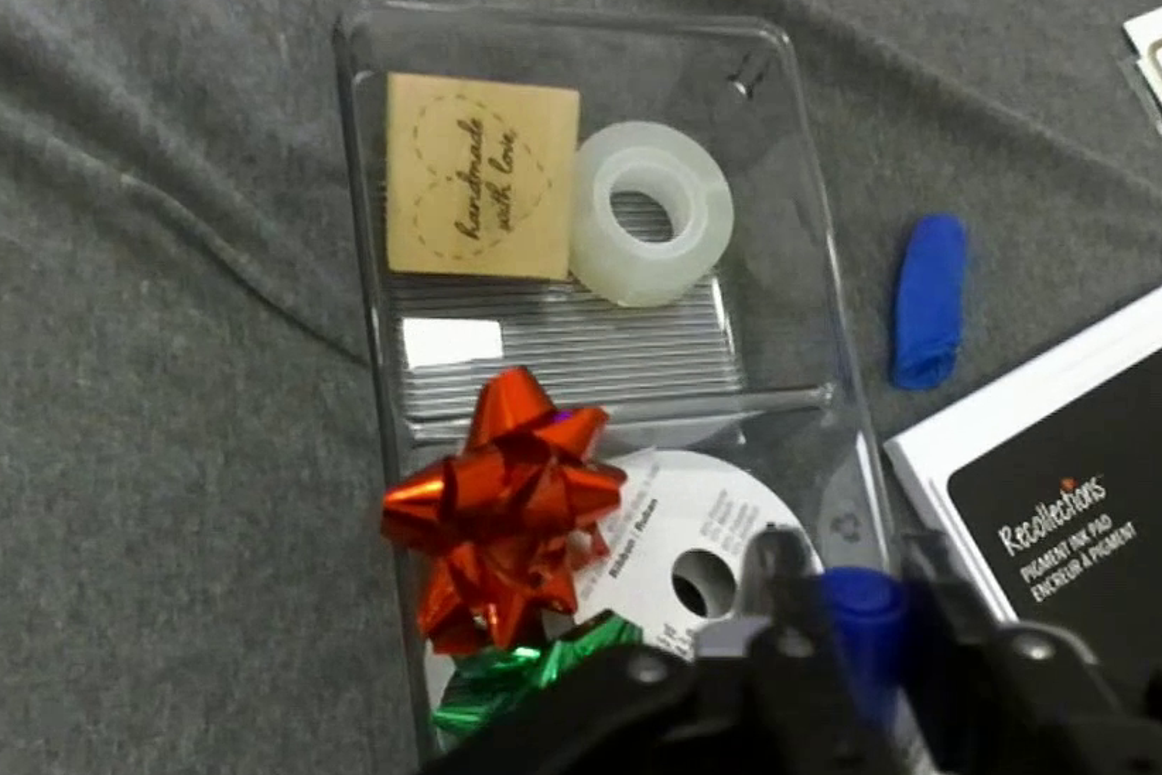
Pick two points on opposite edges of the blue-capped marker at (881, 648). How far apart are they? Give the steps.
True span ≈ 2.1 cm
Opposite edges: (855, 568), (897, 697)
Apparent span = sqrt((897 - 855)^2 + (697 - 568)^2) = 136 px
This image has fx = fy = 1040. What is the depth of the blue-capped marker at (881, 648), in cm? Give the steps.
Distance from the camera = focal length * true span / apparent span = 1040 * 2.1 / 136 = 16.1 cm
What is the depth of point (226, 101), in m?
0.295
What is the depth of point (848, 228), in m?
0.355
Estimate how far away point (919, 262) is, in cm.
35.3
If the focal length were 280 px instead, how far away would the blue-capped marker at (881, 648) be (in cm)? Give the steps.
Distance from the camera = focal length * true span / apparent span = 280 * 2.1 / 136 = 4.3 cm
